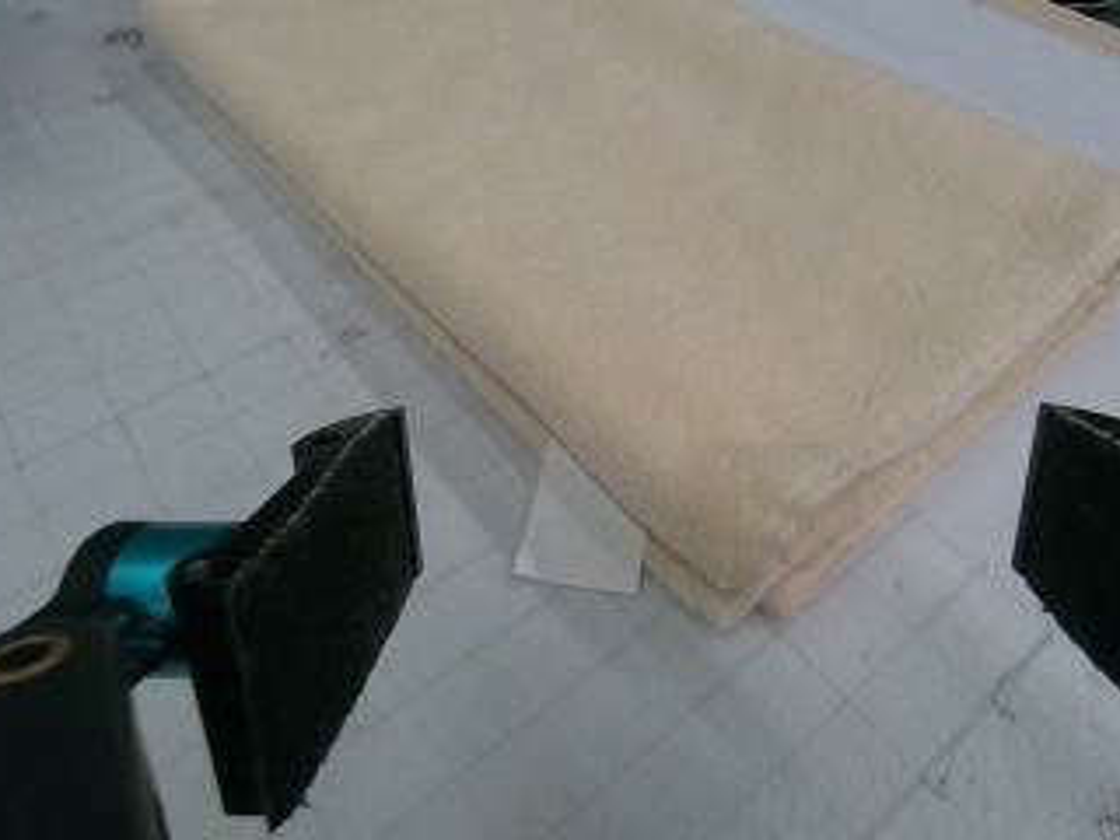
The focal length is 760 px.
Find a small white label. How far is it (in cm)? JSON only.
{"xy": [582, 533], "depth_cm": 17.9}
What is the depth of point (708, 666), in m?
0.162
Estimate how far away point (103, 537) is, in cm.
7.6
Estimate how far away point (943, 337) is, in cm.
18.7
